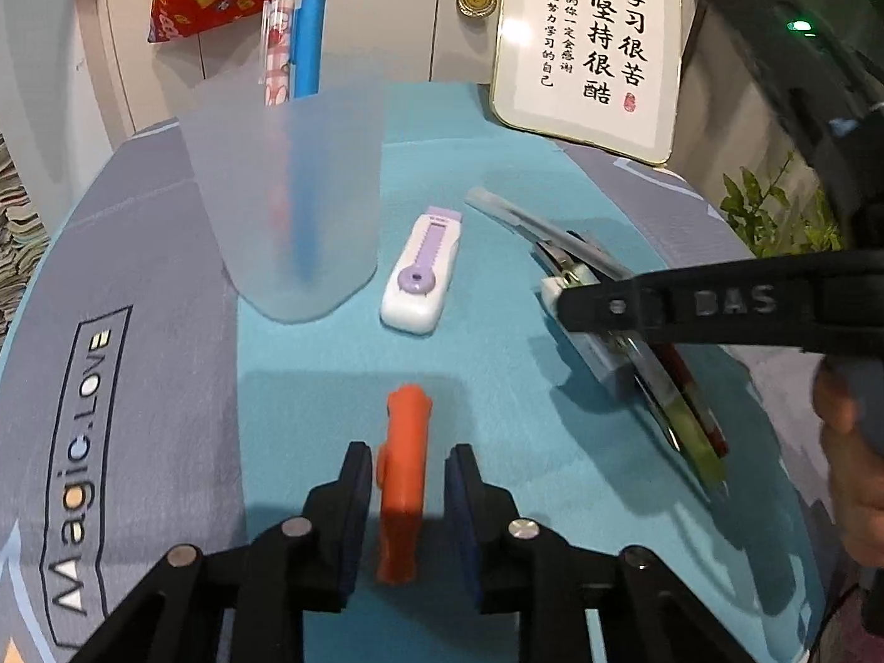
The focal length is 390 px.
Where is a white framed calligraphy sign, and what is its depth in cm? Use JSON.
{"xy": [582, 69], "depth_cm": 25.5}
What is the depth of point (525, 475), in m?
0.128
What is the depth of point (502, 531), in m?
0.076
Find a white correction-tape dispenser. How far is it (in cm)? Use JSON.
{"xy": [421, 272], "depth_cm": 15.6}
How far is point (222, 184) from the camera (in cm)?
10.5
